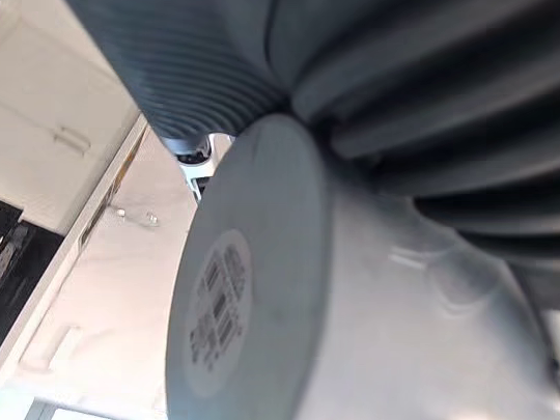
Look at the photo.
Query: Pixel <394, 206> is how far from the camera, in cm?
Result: 6.5 cm.
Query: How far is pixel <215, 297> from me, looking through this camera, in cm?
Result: 8.2 cm.
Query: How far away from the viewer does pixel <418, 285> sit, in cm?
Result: 6.2 cm.
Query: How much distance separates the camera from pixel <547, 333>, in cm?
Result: 6.5 cm.
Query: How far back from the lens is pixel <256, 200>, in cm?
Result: 7.7 cm.
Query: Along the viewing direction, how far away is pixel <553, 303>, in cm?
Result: 6.1 cm.
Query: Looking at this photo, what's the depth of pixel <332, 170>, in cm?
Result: 6.2 cm.
